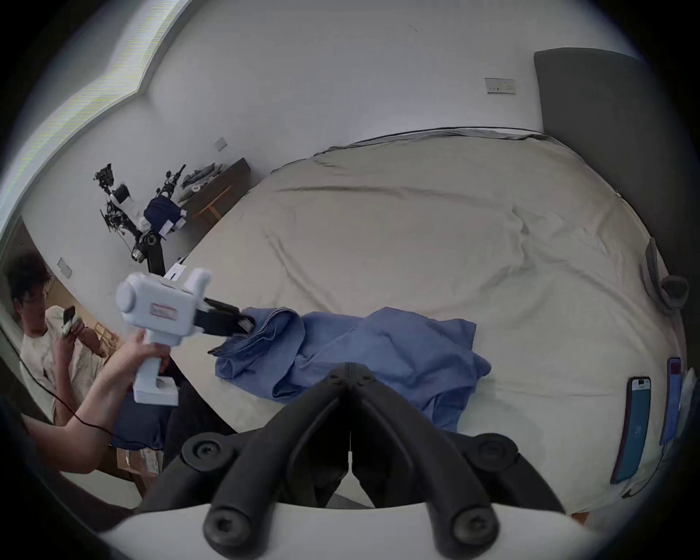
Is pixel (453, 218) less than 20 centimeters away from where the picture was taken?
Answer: no
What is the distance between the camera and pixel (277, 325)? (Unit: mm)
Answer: Approximately 315 millimeters.
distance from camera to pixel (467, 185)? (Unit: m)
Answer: 0.465 meters.
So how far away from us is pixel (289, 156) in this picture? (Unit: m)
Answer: 1.430 meters from the camera.
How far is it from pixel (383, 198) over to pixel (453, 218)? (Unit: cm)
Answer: Roughly 21.7 centimeters.
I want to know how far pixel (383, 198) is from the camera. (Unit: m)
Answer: Pixel (383, 198) sits about 0.547 meters away.
